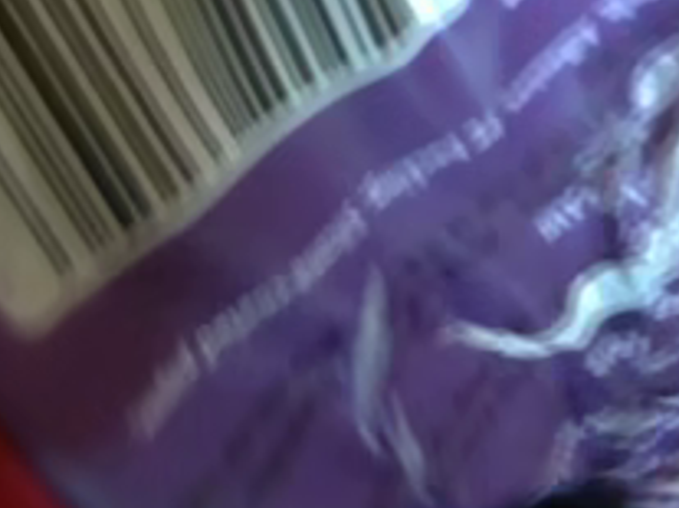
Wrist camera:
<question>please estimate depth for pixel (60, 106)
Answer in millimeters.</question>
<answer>63 millimetres</answer>
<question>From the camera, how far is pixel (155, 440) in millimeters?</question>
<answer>68 millimetres</answer>
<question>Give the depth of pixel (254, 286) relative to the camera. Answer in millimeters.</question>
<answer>68 millimetres</answer>
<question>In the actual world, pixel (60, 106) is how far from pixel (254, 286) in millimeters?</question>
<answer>16 millimetres</answer>
